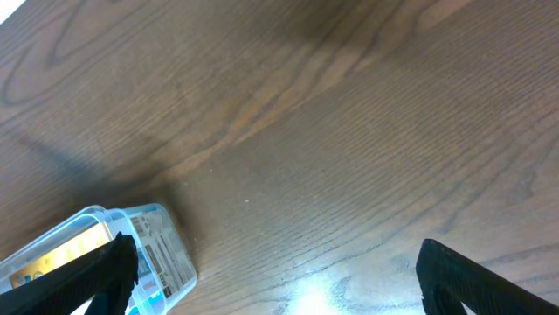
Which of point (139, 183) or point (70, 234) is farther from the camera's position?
point (139, 183)

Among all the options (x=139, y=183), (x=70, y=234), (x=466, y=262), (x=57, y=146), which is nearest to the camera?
(x=466, y=262)

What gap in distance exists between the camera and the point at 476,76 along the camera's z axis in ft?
0.85

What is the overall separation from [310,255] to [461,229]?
148 millimetres

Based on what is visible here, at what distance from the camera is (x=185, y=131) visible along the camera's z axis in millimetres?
339

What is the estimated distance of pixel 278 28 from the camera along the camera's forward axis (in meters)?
0.31

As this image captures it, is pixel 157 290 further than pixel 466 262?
Yes

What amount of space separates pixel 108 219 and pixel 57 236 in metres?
0.07

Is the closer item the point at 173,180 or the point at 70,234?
the point at 70,234

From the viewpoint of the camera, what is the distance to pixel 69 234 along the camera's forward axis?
0.913 ft

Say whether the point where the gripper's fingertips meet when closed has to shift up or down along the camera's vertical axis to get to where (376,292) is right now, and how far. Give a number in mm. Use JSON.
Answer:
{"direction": "down", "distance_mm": 103}

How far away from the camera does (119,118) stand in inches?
14.34

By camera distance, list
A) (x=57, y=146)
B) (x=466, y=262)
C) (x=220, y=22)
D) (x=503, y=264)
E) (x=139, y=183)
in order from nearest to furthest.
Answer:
(x=466, y=262)
(x=503, y=264)
(x=220, y=22)
(x=139, y=183)
(x=57, y=146)

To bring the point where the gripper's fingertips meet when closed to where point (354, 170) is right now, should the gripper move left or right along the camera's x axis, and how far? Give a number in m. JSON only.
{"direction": "right", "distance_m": 0.079}

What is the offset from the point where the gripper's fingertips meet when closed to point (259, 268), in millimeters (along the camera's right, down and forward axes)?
(-19, 91, 223)

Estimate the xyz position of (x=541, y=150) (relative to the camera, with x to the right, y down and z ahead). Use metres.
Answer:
(0.233, -0.006, 0.247)

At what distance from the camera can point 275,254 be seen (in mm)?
313

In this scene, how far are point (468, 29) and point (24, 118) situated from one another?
0.57m

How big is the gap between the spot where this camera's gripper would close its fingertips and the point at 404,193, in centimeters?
22.2

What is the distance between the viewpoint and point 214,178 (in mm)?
331

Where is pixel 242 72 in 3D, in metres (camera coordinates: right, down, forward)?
(-0.039, -0.095, 0.319)

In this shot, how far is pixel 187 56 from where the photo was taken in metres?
0.34

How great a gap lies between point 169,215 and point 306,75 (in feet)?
0.76

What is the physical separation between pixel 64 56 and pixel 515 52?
52.6cm

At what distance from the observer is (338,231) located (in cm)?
29.5

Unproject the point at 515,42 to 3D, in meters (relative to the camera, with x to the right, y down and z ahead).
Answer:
(0.214, -0.102, 0.251)

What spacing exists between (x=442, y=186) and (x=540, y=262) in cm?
10.2
